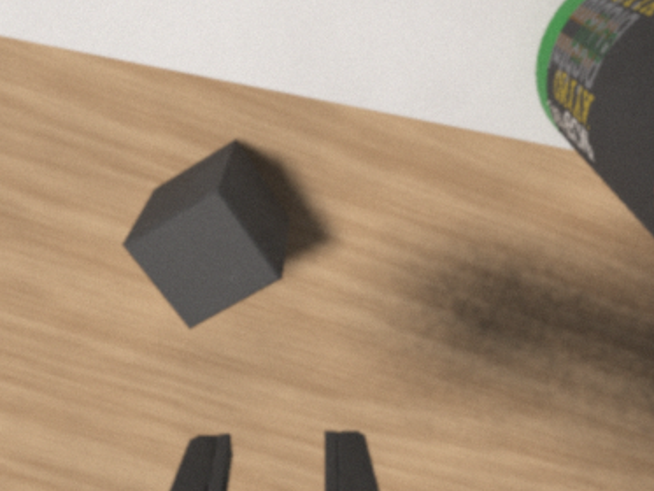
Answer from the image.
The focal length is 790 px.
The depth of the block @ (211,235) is 230 millimetres.
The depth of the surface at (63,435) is 321 millimetres.
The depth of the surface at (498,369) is 306 millimetres.
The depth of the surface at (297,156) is 272 millimetres.
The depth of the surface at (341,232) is 283 millimetres.
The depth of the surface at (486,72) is 260 millimetres.
